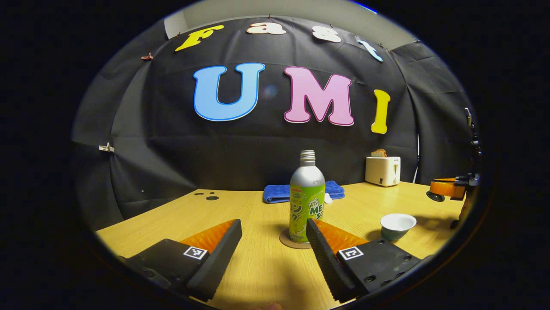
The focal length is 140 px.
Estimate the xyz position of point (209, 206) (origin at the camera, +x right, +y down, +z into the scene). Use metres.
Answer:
(-0.212, 0.180, 0.387)

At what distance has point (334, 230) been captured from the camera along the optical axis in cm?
10.4

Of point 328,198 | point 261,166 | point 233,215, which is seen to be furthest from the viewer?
point 261,166

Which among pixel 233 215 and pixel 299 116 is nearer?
pixel 233 215

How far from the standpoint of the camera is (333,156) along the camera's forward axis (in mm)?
556

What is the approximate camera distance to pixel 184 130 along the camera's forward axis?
18.04 inches

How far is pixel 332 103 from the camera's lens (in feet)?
1.612

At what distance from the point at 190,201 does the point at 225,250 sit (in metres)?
0.434

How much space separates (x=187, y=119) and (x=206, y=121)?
9.0 centimetres

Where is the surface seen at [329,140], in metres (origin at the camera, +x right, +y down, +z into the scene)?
(0.231, -0.079, 0.535)

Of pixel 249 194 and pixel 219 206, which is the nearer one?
pixel 219 206

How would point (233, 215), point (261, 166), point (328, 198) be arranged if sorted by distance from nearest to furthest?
point (233, 215), point (328, 198), point (261, 166)

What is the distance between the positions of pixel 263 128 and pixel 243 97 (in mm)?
155

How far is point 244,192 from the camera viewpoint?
543 mm

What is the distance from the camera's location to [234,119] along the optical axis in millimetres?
471

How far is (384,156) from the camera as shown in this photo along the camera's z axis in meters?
0.534

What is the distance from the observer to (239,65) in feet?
1.425

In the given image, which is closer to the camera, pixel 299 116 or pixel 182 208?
pixel 182 208

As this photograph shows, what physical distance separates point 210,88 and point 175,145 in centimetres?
29.9

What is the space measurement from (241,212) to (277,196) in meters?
0.135

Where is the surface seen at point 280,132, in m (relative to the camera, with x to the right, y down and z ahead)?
(0.022, -0.103, 0.505)

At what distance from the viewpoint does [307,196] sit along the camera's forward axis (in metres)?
0.188

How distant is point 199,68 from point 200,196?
62.1 cm
